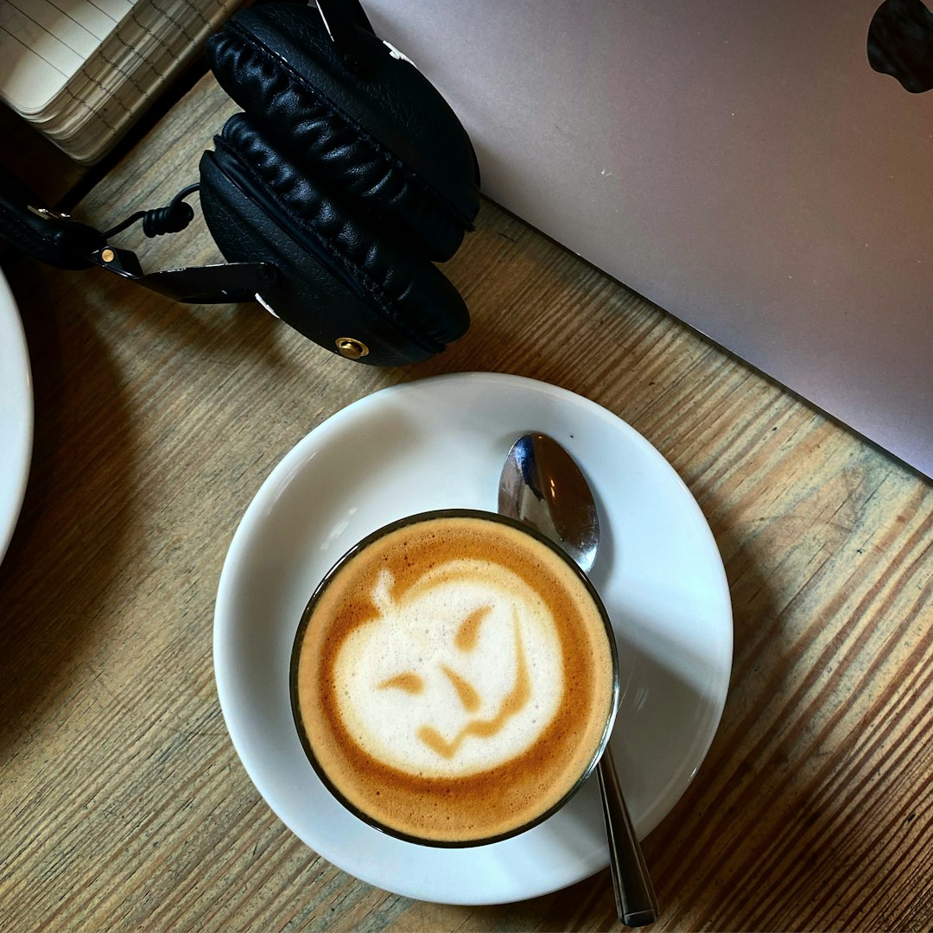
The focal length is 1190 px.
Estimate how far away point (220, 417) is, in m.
0.350
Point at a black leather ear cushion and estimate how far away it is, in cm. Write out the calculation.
Position in the image: (324, 257)
Endpoints: (202, 158), (440, 350)
Apparent size = sqrt((440 - 202)^2 + (350 - 158)^2) = 306 px
Actual size ≈ 7.6 cm
Distance = focal length * actual size / apparent size = 1190 * 7.6 / 306 = 29.6 cm
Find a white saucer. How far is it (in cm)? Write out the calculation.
Position in the image: (464, 474)
Endpoints: (240, 526), (721, 709)
Apparent size = sqrt((721 - 240)^2 + (709 - 526)^2) = 515 px
Actual size ≈ 14.1 cm
Distance = focal length * actual size / apparent size = 1190 * 14.1 / 515 = 32.6 cm
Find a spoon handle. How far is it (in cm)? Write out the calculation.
Position in the image: (625, 852)
Endpoints: (606, 747), (641, 924)
Apparent size = sqrt((641 - 606)^2 + (924 - 747)^2) = 180 px
Actual size ≈ 4.7 cm
Distance = focal length * actual size / apparent size = 1190 * 4.7 / 180 = 31.1 cm
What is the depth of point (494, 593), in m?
0.304
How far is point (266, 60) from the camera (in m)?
0.287
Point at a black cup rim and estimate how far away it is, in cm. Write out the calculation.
Position in the image: (305, 623)
Endpoints: (434, 847), (462, 509)
Apparent size = sqrt((462 - 434)^2 + (847 - 509)^2) = 339 px
Actual size ≈ 8.6 cm
Distance = focal length * actual size / apparent size = 1190 * 8.6 / 339 = 30.2 cm
